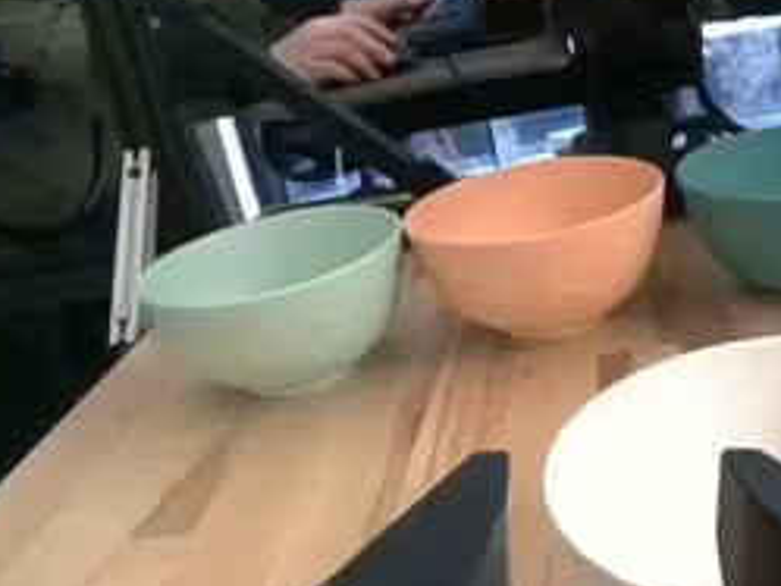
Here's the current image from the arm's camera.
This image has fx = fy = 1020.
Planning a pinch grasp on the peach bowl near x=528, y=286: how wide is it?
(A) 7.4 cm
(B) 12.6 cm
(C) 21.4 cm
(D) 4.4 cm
B
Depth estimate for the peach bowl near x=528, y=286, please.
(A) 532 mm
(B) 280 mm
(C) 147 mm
A
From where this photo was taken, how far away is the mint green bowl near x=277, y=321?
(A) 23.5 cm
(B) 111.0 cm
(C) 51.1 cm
C
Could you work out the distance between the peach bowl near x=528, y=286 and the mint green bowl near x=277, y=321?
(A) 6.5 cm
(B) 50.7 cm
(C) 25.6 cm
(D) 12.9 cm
D
